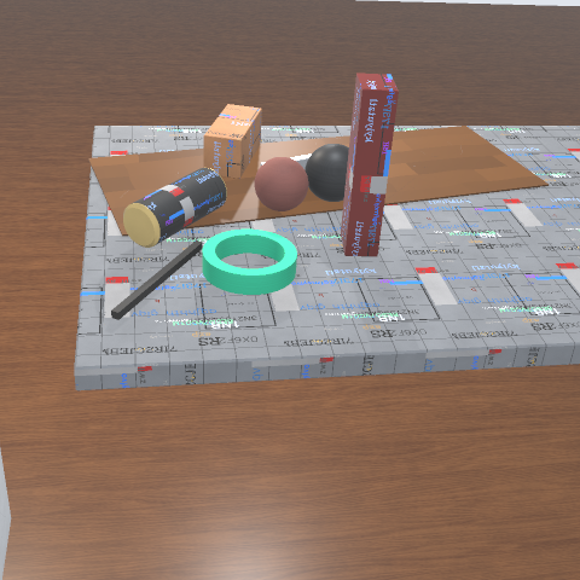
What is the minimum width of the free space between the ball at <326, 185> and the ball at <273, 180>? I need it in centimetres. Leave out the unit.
0.5
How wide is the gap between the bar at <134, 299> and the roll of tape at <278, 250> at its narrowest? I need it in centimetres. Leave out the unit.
1.6
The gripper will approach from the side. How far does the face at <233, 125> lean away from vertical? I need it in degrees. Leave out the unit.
90
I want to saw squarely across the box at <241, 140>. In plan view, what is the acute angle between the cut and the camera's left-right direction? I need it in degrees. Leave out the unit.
9
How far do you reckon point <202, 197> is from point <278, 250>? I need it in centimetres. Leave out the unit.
11.8
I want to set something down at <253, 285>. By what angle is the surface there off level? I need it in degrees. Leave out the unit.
90
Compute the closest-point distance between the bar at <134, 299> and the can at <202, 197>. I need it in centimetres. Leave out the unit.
2.3
